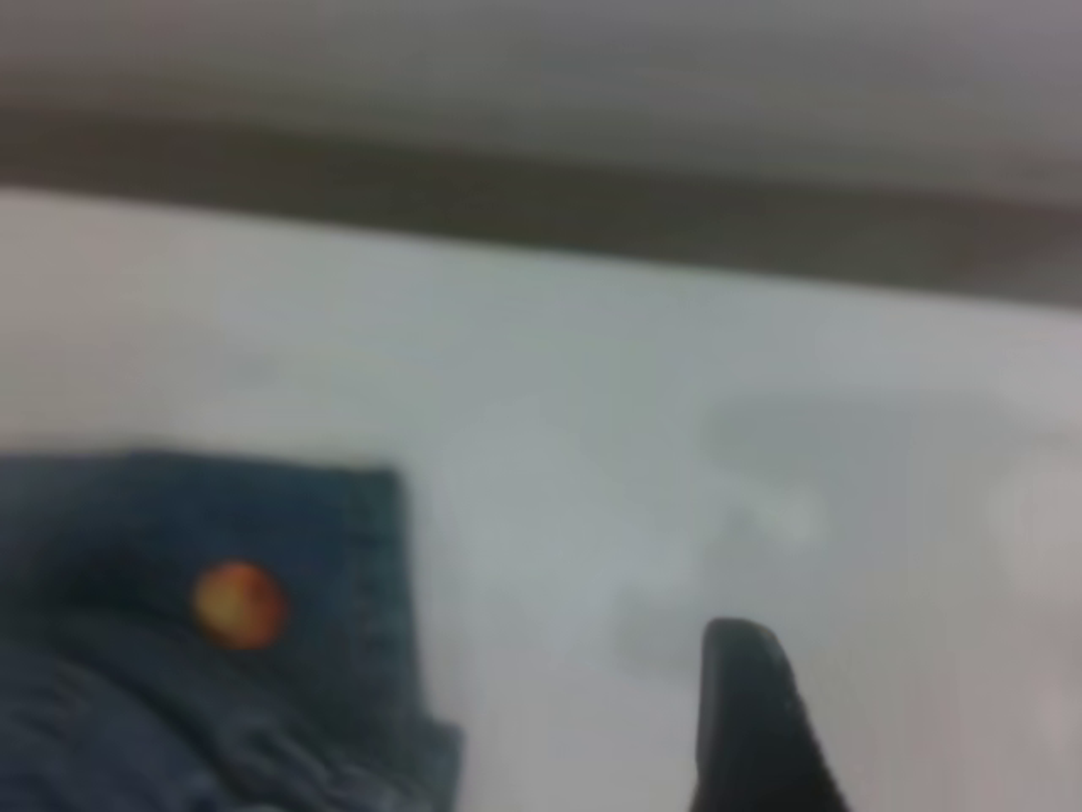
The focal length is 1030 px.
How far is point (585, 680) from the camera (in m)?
0.368
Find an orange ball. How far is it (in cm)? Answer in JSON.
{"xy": [242, 608], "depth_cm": 35.7}
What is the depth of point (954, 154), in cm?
41.0
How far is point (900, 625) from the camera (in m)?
0.365
